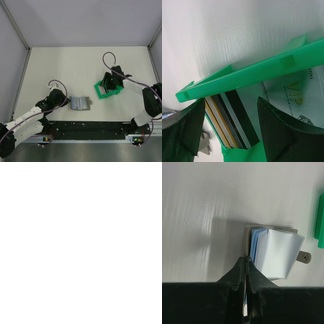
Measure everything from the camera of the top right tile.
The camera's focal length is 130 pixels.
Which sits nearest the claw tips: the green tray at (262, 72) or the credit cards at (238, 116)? It's the credit cards that's closer.
